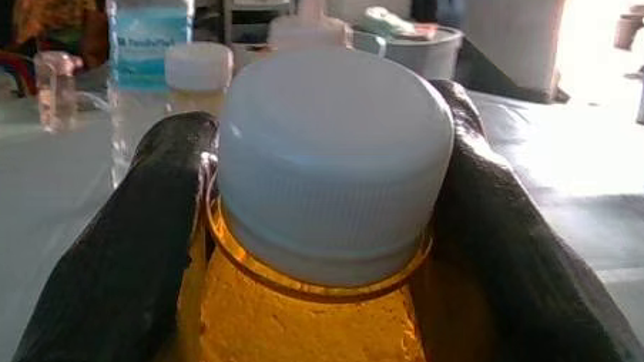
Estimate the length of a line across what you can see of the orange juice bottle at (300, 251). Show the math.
True size: about 2.6 cm
Edge pixels: (218, 247), (421, 257)
Size in the image = sqrt((421 - 218)^2 + (257 - 247)^2) = 203 px
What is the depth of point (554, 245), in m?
0.061
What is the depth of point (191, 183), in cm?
7.0
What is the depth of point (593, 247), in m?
0.392
